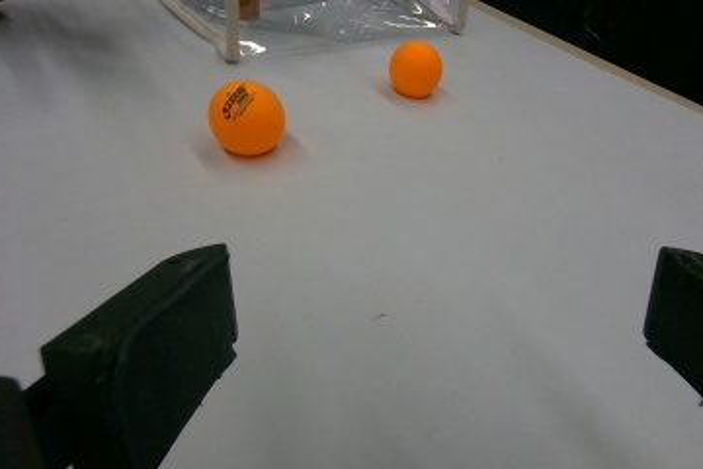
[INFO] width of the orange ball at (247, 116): 4 cm
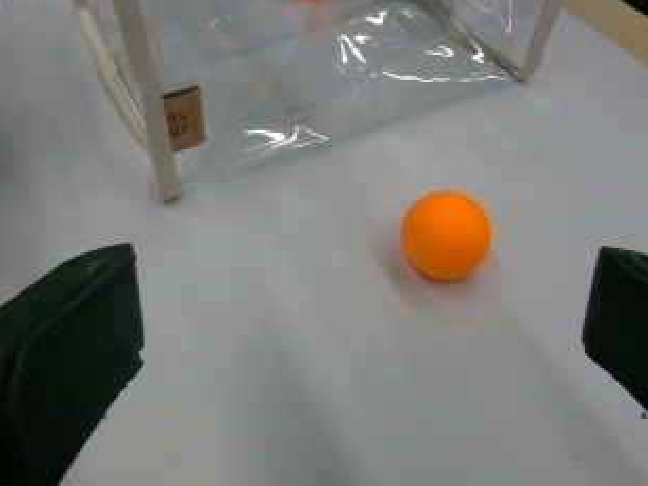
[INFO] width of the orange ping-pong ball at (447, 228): 4 cm
